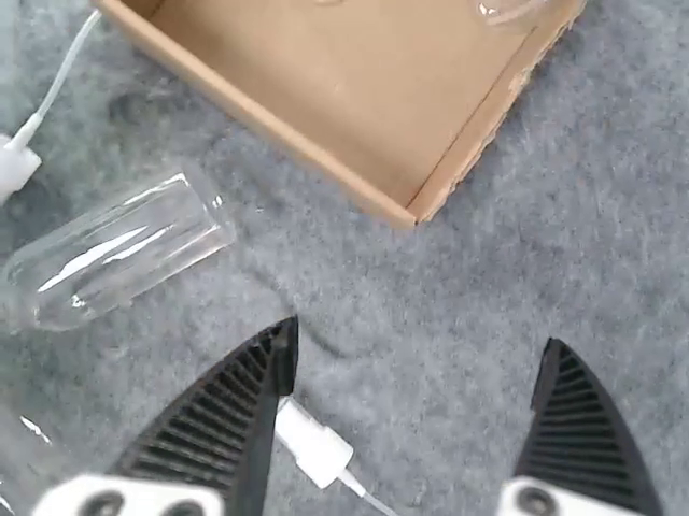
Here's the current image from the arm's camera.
**Question:** From the camera, how far is the uncapped bottle @ [113, 253]? A rough figure will do.
**Answer:** 9 inches

**Question:** What's the distance between the cardboard box @ [354, 76] and the uncapped bottle @ [113, 253]? A rough figure will do.
**Answer:** 6 inches

**Question:** Measure how far the spot at [466, 195] and the spot at [120, 269] are from each other. A rough figure will do.
**Answer:** 7 inches

**Question:** Give me the direct distance from the bench @ [603, 161] to the spot at [395, 180]. A rough figure will do.
**Answer:** 4 inches

